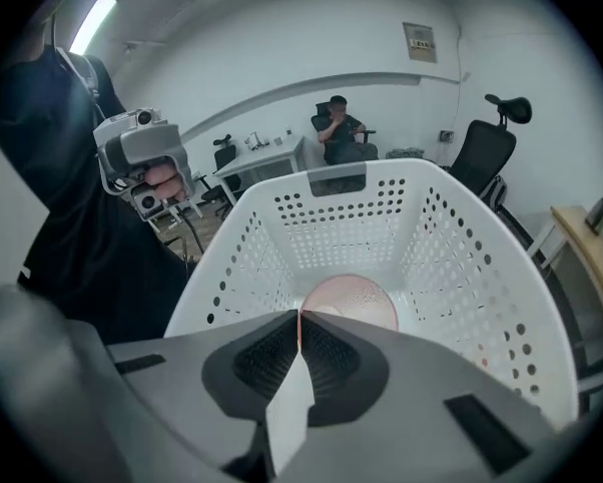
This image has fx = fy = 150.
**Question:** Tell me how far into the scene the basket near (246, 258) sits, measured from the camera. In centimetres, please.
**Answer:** 18.0 centimetres.

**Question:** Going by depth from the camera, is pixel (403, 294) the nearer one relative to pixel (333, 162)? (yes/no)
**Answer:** Yes.

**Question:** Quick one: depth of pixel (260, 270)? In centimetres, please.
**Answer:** 20.8 centimetres.

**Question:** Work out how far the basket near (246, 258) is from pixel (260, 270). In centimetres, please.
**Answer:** 3.6 centimetres.

